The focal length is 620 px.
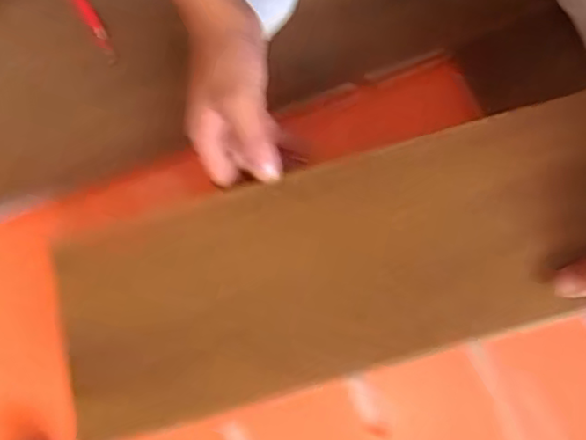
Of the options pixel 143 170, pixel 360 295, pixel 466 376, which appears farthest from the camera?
pixel 143 170

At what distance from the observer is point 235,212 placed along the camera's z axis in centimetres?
49.7

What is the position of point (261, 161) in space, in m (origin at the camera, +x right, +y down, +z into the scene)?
(-0.022, -0.044, 0.444)

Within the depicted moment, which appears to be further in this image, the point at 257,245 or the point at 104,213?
the point at 104,213

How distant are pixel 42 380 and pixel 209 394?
0.162 m

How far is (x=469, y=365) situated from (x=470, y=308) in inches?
3.96

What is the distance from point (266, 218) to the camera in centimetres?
49.6

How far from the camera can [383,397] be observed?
52.2cm

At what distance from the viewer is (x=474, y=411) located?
51.5 cm

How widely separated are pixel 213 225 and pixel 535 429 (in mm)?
302

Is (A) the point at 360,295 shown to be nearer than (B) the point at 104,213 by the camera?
Yes

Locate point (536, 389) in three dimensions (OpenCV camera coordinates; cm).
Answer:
(19.9, 13.6, 51.1)

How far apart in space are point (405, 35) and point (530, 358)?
312mm

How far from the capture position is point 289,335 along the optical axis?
47.5 cm

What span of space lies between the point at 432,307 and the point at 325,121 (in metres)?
0.199

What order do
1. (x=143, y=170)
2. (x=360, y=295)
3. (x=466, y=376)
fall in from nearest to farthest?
(x=360, y=295) → (x=466, y=376) → (x=143, y=170)

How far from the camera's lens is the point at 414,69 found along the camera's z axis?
22.44 inches

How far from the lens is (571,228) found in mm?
436

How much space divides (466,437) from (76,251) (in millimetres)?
339

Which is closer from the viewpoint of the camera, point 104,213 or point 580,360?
point 580,360

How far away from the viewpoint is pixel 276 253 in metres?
0.491

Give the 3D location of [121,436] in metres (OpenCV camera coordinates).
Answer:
(-0.118, 0.147, 0.450)

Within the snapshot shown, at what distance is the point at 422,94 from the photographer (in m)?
0.564
